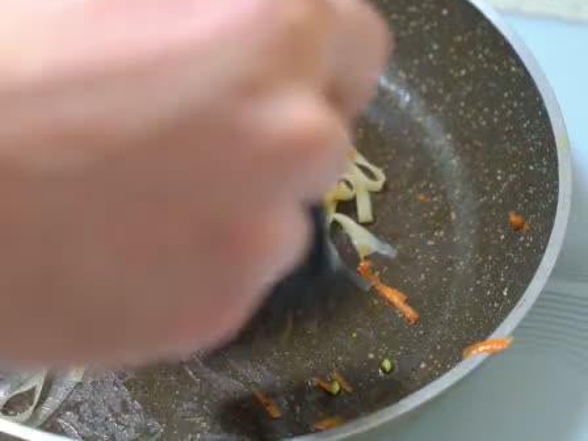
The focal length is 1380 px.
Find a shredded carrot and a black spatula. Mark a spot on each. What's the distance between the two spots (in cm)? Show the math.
Shredded carrot: at (389, 292), depth ~ 51.7 cm
Black spatula: at (307, 284), depth ~ 51.7 cm
Gap across the image ~ 3.1 cm
Depth gap = 51.7 - 51.7 = 0.0 cm
Total distance = sqrt(gap across the image**2 + depth gap**2) = sqrt(3.1**2 + 0.0**2) = 3.1 cm
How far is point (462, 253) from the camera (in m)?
0.53
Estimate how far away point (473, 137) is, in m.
0.57
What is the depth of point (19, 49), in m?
0.32
